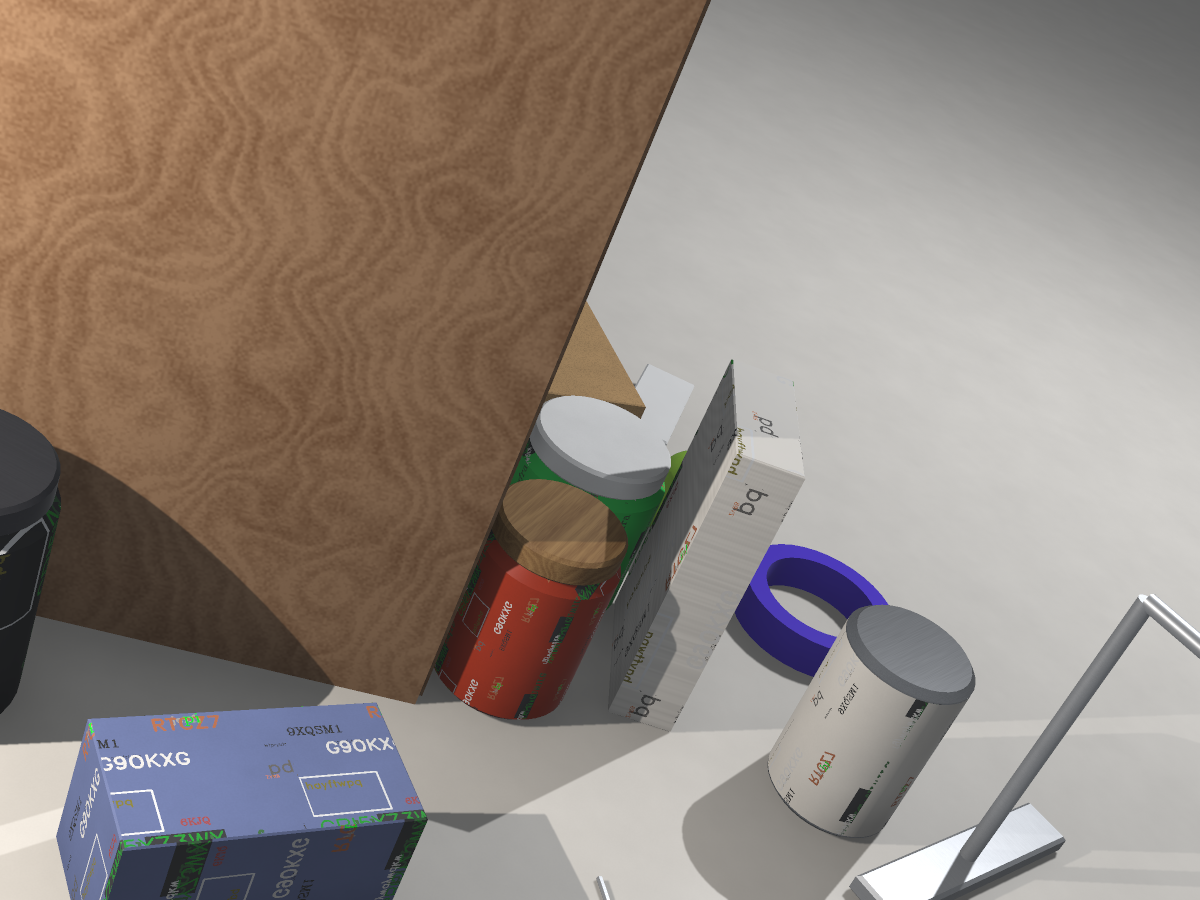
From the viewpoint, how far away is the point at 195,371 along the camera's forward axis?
0.697m

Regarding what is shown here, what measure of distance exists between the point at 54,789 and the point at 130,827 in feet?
0.364

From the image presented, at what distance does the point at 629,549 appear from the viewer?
898 millimetres

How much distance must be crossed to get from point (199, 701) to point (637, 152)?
1.114ft

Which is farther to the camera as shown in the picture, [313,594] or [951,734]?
[951,734]

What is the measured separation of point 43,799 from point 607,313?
2.274ft

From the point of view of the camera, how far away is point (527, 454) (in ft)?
2.892

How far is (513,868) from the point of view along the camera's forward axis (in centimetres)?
74.6

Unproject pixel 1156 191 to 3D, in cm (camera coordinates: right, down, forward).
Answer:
(79.5, -36.9, 224.7)

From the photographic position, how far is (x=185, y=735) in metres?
0.641

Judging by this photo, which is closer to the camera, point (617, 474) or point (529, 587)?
point (529, 587)

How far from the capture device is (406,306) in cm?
68.6

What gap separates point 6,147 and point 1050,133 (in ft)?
6.301

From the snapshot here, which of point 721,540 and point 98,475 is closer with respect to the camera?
point 98,475

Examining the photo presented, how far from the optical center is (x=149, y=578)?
0.758 m

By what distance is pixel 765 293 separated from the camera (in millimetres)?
1424

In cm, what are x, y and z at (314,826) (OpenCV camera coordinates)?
(-11.4, 15.0, 62.6)
